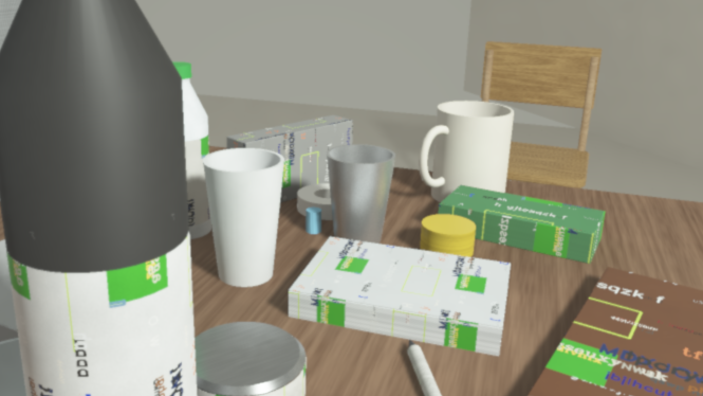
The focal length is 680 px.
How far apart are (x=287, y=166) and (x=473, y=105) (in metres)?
0.250

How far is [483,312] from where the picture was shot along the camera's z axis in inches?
21.38

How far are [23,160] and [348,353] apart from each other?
31.1cm

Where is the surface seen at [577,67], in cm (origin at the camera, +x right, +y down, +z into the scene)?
(84.5, -49.0, 259.1)

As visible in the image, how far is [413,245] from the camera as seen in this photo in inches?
28.29

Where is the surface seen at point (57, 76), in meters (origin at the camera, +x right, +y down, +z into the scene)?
(-0.120, -0.050, 0.270)

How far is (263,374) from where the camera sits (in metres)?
0.435

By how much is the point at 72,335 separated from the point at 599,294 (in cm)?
44.5

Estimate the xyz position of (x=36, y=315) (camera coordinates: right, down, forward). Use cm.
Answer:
(-14.5, 5.4, 30.8)

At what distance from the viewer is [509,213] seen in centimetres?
72.5

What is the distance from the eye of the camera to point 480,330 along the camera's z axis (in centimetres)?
52.8

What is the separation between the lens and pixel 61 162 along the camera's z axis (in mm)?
278

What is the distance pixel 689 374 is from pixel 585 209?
0.277 meters

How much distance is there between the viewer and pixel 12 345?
0.466 m

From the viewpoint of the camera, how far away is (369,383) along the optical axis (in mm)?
490

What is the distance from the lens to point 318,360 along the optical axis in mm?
514
